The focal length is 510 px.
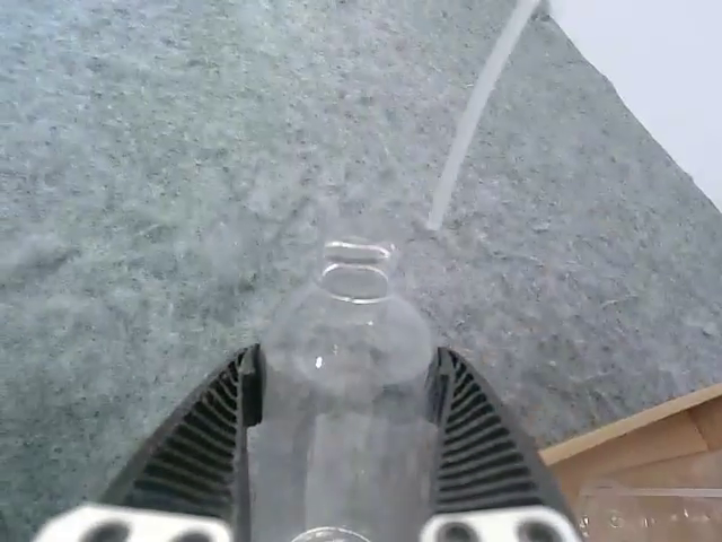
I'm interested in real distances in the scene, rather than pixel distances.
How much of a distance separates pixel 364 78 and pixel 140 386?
24.8 centimetres

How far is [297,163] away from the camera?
28.9 centimetres

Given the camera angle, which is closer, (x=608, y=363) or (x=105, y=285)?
(x=105, y=285)

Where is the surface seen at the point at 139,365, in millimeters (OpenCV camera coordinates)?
(-94, 38, 207)

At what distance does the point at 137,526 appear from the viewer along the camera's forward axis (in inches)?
2.74

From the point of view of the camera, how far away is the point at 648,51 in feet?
1.411

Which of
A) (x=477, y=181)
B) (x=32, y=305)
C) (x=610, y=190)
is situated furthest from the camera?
(x=610, y=190)

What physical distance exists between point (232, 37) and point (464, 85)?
0.170 m

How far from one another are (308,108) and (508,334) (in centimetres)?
18.1

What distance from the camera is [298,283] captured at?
249 millimetres

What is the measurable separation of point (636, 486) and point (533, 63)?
1.114 feet

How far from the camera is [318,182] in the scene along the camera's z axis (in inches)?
11.31

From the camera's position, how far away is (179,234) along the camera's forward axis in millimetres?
242

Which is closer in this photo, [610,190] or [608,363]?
[608,363]

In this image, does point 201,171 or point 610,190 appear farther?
point 610,190

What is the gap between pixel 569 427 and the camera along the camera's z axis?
0.849 feet

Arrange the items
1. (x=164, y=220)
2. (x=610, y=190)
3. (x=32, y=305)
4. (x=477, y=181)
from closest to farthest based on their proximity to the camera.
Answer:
(x=32, y=305) → (x=164, y=220) → (x=477, y=181) → (x=610, y=190)

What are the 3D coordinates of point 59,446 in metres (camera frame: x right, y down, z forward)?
(-0.113, 0.063, 0.184)

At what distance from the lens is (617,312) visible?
315 mm

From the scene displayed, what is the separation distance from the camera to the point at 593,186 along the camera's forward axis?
1.232 feet

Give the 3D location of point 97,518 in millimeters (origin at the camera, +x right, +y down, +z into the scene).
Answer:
(-38, 34, 70)

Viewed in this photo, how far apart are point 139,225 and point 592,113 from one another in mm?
368

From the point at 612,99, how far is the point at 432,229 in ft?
0.875
